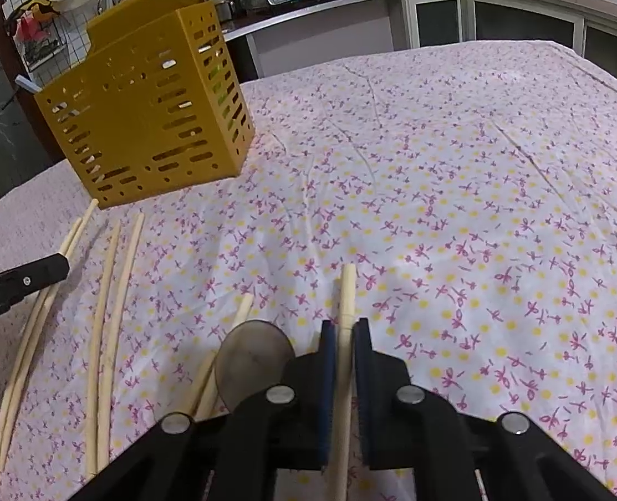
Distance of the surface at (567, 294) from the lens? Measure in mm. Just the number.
115

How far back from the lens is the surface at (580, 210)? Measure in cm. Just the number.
14.0

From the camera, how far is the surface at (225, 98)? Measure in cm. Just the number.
23.3

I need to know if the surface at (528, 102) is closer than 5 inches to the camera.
No.

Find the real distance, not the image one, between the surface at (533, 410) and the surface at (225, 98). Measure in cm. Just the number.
26.3

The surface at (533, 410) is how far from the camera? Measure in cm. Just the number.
9.3

